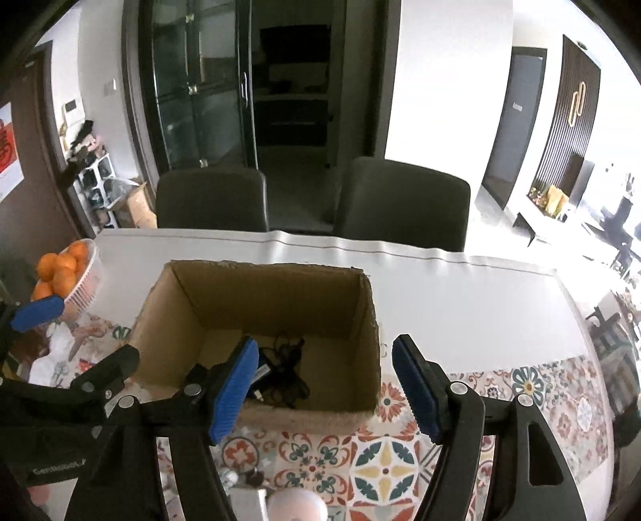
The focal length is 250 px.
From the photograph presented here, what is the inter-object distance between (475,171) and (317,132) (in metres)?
2.174

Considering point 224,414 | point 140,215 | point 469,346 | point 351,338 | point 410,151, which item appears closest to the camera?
point 224,414

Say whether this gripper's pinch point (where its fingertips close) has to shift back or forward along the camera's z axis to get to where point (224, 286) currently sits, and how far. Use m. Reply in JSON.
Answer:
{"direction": "forward", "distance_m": 0.147}

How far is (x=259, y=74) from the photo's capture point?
2.217 metres

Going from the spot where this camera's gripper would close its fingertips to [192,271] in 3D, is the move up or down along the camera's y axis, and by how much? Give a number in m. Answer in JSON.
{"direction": "up", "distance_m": 0.041}

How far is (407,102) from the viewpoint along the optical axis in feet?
2.992

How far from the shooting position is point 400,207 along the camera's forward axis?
640mm

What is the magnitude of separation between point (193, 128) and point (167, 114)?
9.13 inches

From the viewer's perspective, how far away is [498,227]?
2001 mm

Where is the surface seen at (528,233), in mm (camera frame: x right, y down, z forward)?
(2064, -432, 1829)

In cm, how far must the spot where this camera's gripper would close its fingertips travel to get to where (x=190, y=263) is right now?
20.2

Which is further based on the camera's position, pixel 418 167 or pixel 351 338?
pixel 418 167

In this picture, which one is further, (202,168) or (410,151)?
(410,151)

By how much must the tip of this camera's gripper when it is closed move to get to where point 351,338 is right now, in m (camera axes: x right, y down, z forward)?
(0.036, 0.048, 0.196)

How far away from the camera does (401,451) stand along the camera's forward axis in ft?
0.807

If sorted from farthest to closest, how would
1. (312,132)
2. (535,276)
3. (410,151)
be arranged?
(312,132) > (410,151) > (535,276)

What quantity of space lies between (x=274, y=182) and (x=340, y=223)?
5.711 feet

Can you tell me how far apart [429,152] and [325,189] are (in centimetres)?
73.7

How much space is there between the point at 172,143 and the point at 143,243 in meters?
1.194

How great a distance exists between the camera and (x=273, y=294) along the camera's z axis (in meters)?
0.282

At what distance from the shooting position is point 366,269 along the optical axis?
1.547 ft

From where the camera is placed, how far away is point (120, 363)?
0.092 metres

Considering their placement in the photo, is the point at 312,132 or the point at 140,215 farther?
the point at 312,132

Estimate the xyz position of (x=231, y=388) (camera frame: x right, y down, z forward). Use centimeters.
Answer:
(-3.5, 4.2, 8.1)

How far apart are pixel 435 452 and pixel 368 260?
14.47 inches

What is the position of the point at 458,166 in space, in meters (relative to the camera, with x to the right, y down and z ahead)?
(0.735, -0.597, 1.115)

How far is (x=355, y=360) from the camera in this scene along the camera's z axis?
0.299 meters
